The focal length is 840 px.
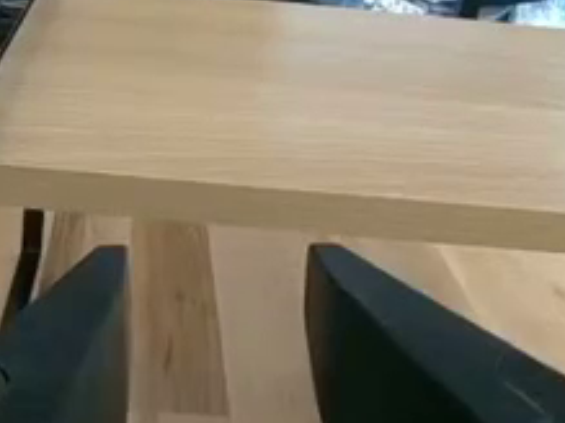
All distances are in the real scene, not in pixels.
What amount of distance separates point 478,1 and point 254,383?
304.1cm

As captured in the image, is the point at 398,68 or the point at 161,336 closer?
the point at 398,68

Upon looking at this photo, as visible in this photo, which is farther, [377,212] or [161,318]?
[161,318]

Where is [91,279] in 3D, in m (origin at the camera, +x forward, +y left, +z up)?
(0.090, 0.021, -0.007)

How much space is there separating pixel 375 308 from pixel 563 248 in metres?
0.151

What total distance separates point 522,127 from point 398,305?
199 millimetres

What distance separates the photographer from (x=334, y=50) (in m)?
0.328

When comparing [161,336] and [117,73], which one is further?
[161,336]

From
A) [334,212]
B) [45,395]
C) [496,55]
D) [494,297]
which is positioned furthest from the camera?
[494,297]

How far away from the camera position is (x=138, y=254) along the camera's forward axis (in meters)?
0.449

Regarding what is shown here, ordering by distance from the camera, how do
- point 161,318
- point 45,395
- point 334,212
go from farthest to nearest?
point 161,318
point 334,212
point 45,395

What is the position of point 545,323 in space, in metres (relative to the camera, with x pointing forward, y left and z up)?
(0.453, -0.130, -0.055)

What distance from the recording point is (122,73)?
0.878 ft

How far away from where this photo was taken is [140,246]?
0.457 metres

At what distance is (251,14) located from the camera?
0.363m

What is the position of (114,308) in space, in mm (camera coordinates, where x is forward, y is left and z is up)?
(85, 17, -10)

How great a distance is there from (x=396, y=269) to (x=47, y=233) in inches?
7.55

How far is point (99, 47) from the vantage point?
0.941 ft

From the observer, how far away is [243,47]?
314 millimetres

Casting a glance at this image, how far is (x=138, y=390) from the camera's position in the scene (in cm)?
35.6

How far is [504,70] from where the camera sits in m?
0.340

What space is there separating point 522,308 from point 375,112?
231 mm

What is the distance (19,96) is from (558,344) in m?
0.307
